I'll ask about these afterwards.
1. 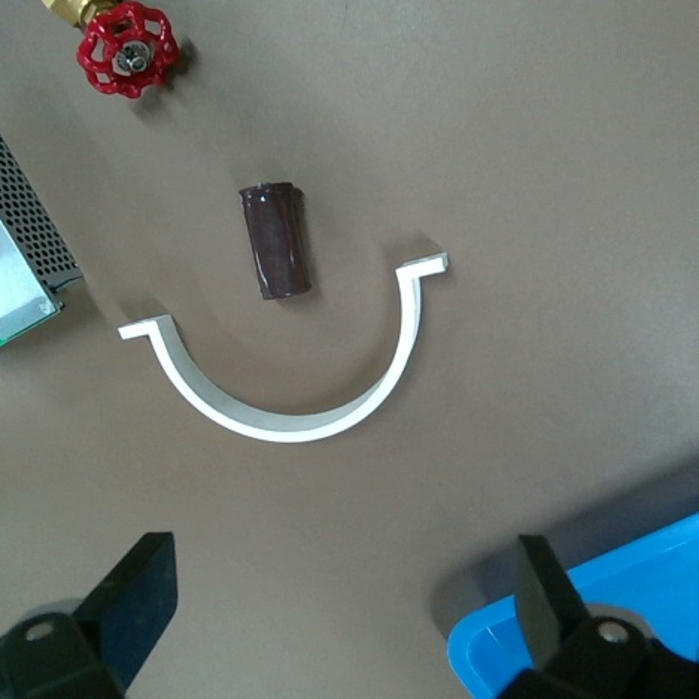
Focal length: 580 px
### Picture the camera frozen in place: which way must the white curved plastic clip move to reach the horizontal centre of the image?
right

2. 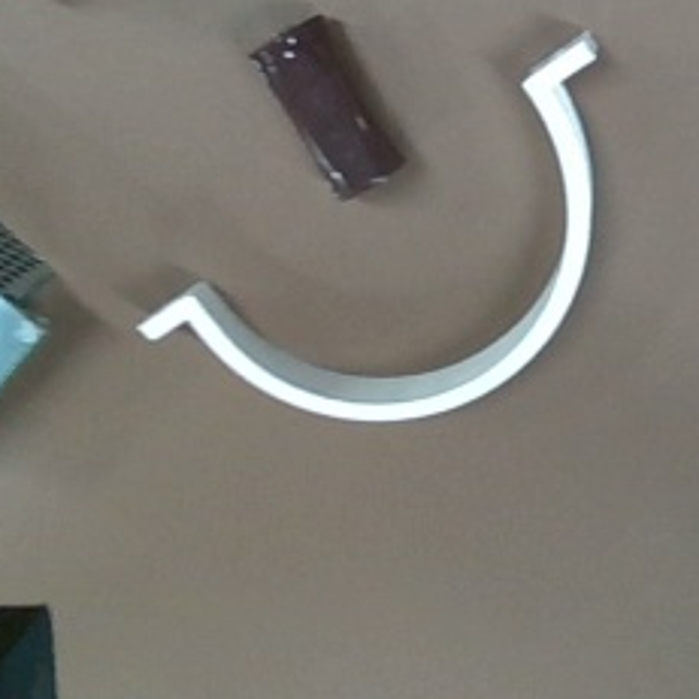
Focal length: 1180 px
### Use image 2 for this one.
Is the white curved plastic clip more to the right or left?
right

